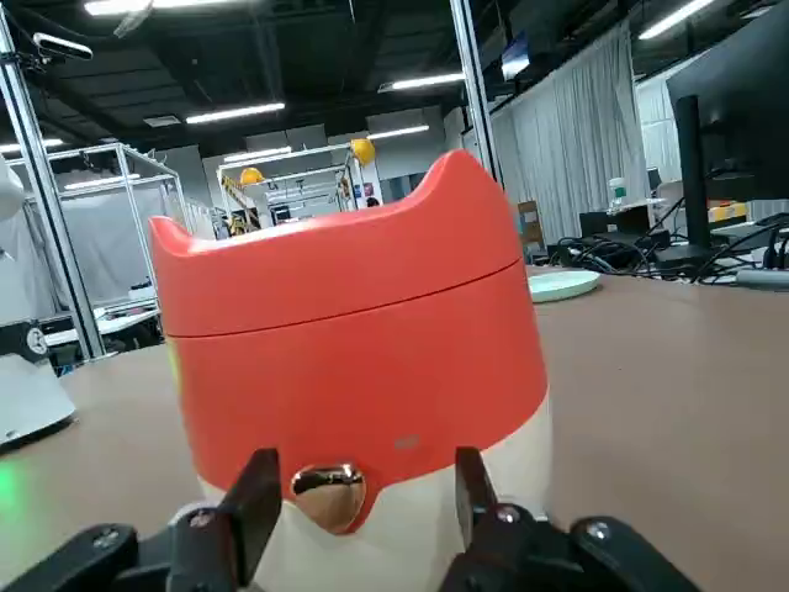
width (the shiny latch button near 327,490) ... 2.5 centimetres
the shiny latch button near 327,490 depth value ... 16.1 centimetres
